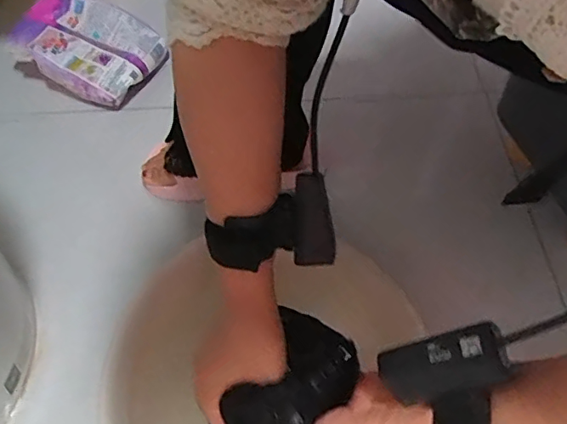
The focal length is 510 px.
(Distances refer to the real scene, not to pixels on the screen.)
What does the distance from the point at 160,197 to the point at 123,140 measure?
13.9 cm

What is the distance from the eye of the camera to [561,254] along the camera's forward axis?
680 millimetres

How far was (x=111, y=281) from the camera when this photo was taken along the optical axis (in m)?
0.647

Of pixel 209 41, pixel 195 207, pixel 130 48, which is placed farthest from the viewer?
pixel 130 48

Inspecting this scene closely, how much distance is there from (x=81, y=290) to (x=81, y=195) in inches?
5.94

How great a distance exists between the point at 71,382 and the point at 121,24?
0.527 metres

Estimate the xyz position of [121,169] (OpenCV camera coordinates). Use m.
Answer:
(-0.244, -0.064, 0.741)

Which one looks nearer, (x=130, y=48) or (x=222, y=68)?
(x=222, y=68)

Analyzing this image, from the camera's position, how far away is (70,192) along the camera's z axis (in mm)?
719

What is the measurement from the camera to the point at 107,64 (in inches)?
28.70

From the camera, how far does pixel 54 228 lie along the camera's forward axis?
69.3cm

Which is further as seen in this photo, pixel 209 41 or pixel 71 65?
pixel 71 65

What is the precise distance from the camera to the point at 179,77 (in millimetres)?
328

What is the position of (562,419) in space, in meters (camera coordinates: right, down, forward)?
(0.141, 0.105, 0.274)

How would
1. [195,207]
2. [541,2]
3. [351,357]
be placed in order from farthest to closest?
[195,207] → [351,357] → [541,2]

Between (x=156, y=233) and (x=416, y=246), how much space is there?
471 mm

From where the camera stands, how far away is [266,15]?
293mm

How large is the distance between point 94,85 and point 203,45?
486 mm

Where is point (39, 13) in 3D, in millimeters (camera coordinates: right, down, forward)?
(-392, -318, 778)

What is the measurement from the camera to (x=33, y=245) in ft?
2.231

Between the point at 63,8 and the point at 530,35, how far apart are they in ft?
2.544

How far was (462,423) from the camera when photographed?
0.315m

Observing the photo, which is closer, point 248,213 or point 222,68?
point 222,68
